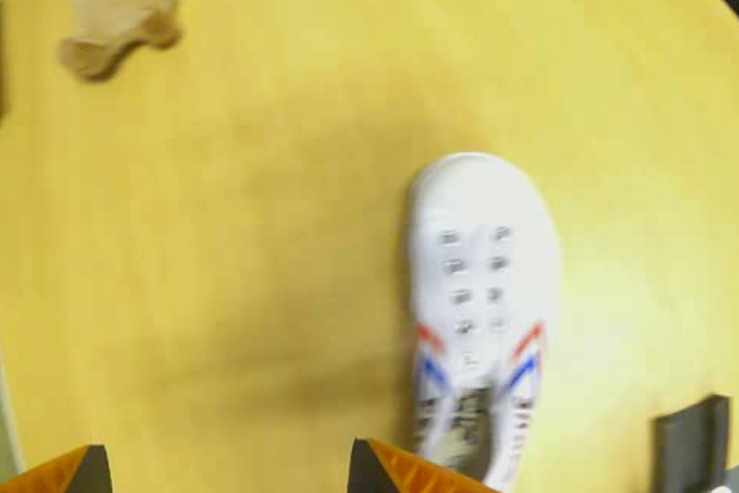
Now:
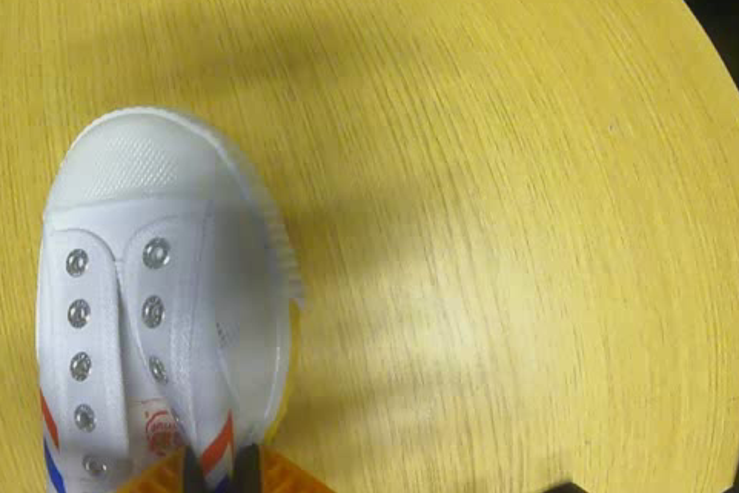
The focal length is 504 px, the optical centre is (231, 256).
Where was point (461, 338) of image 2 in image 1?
[643, 292]
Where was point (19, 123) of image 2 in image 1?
[328, 157]
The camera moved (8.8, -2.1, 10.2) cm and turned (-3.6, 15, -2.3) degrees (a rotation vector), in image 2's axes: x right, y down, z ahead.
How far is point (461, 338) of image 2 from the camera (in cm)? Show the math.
Same point in image 1: (643, 292)
Lens distortion: too large to triangulate
Estimated depth ≈ 18.4 cm
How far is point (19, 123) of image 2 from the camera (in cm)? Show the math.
Same point in image 1: (328, 157)
Lens distortion: too large to triangulate
Estimated depth ≈ 22.8 cm
